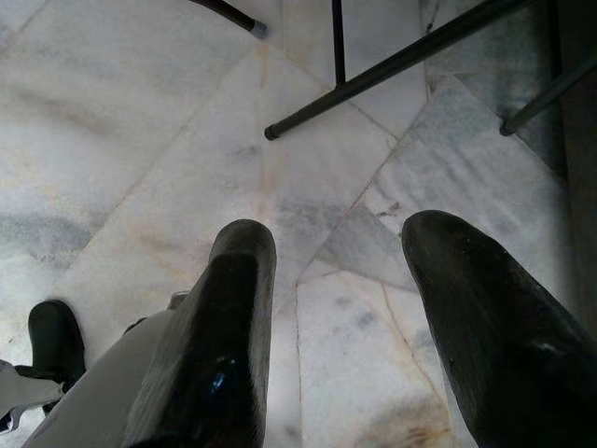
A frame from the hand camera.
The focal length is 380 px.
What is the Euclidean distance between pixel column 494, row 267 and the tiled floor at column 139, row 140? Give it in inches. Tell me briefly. Estimated: 26.1 in.
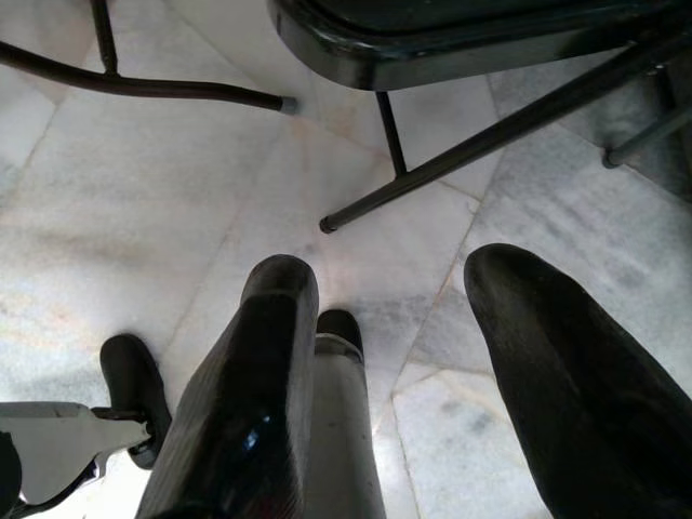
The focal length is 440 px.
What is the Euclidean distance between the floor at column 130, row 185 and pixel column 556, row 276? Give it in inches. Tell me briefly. Estimated: 26.6 in.
